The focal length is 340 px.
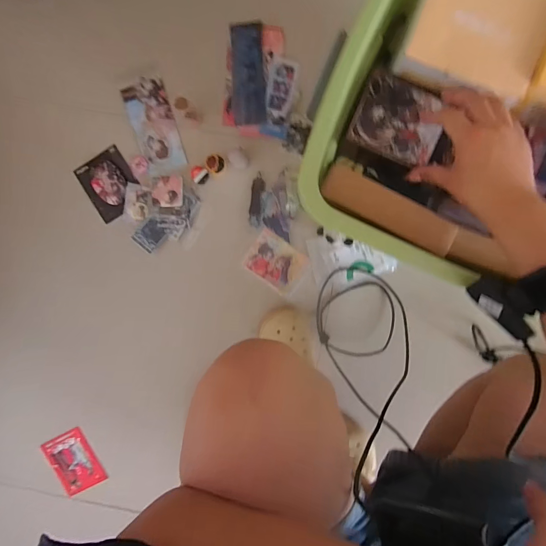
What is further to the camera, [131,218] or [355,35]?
[131,218]

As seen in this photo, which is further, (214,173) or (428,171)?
(214,173)

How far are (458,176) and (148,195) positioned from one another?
51.0 centimetres

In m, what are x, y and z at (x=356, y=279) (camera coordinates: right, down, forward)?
(0.158, 0.012, 0.643)

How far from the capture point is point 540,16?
35.4cm

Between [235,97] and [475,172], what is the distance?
0.45 metres

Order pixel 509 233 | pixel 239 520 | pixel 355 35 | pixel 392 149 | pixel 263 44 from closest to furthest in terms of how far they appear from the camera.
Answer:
1. pixel 239 520
2. pixel 509 233
3. pixel 355 35
4. pixel 392 149
5. pixel 263 44

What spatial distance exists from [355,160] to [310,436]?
369 millimetres

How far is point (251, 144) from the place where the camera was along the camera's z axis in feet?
2.06

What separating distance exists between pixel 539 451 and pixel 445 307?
13.48 inches

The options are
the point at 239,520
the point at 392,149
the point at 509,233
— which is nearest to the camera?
the point at 239,520

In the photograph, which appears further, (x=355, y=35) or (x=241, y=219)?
(x=241, y=219)

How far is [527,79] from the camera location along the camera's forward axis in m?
0.36

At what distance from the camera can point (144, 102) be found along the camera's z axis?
63.1 cm

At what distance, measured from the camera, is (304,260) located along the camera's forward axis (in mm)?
650

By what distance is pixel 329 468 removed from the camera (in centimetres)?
25.8

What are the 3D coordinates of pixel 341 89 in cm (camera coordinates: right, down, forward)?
(7.3, -19.6, 36.4)

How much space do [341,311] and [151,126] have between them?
50.2 centimetres

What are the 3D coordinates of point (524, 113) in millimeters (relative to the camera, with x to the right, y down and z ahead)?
(306, -194, 415)

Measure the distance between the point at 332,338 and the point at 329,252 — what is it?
16.7 cm

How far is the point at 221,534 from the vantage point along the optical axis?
0.23 m

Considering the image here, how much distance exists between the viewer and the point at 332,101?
1.200ft

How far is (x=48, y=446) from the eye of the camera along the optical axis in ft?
2.27
